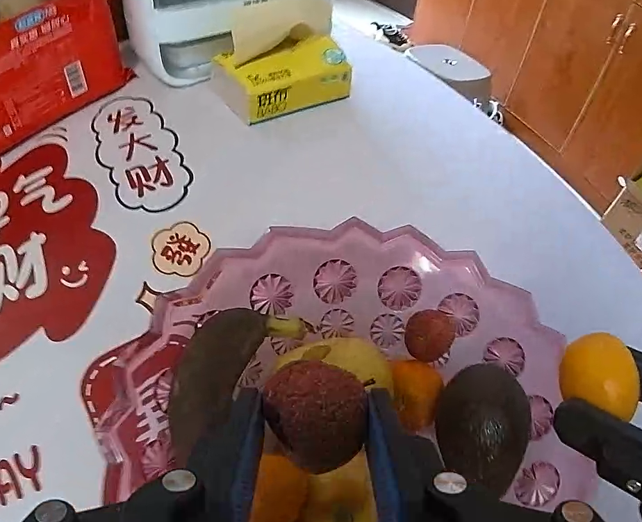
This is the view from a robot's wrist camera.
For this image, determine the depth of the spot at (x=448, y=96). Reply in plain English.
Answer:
The camera sees the spot at (x=448, y=96) at a depth of 20.5 inches.
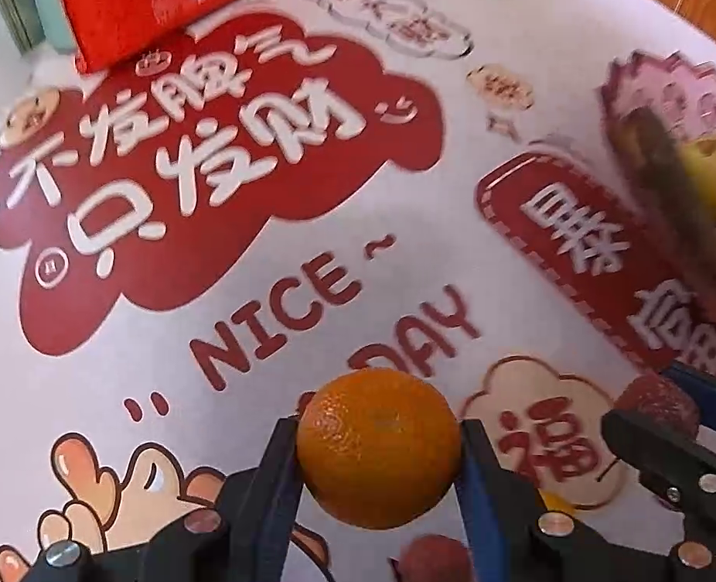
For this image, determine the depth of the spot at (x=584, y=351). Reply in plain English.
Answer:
The camera sees the spot at (x=584, y=351) at a depth of 9.0 inches.
